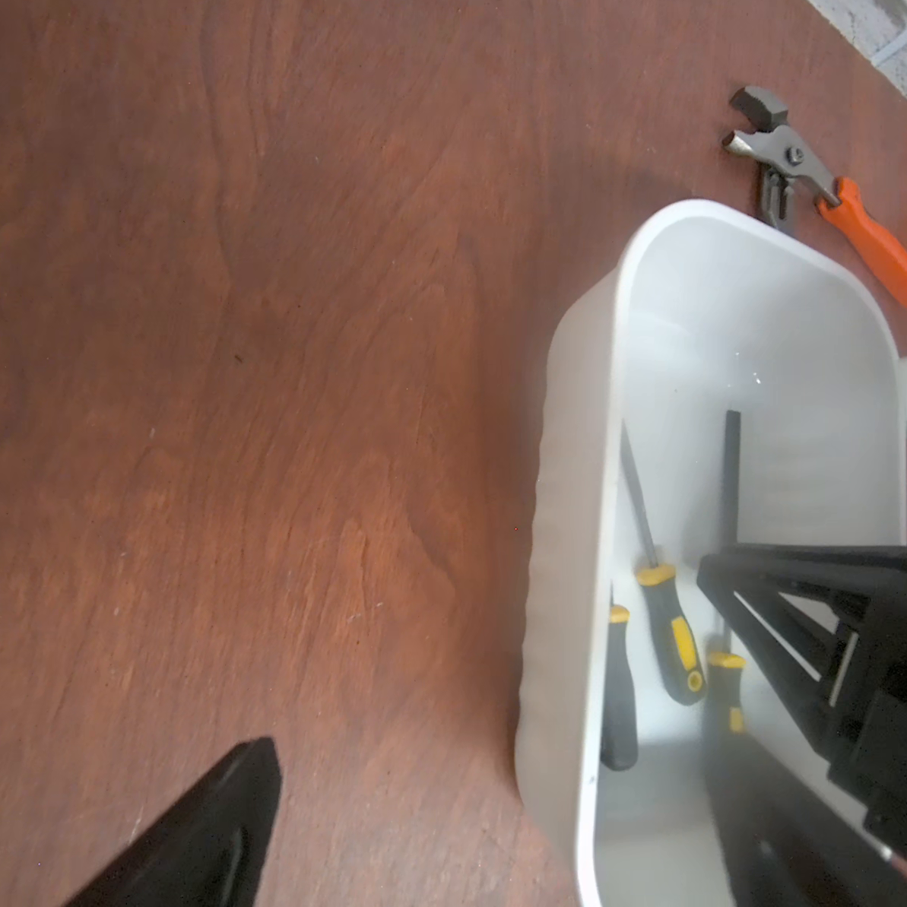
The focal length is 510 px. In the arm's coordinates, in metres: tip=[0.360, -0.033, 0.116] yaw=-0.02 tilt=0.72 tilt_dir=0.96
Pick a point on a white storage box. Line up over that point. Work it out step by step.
White storage box: pixel (724, 322)
Going straight down, the gripper lands at: (378, 629)
Error right in the picture ≈ 0.165 m
Error up in the picture ≈ 0.128 m
Picture right, in the arm's axes = (cos(yaw), sin(yaw)) = (cos(-0.02), sin(-0.02)) = (1.000, -0.020)
Picture up, in the arm's axes = (-sin(yaw), cos(yaw)) = (0.020, 1.000)
Move = error right × picture right + error up × picture up = 0.165 × (1.000, -0.020) + 0.128 × (0.020, 1.000) = (0.168, 0.125) m
Goal = tip + move = (0.360, -0.033) + (0.168, 0.125) = (0.528, 0.092) m
Length of the move = √(0.168² + 0.125²) = 0.209 m
Lined up before moving (within 0.02 m)? 0.209 ≥ 0.02, so no
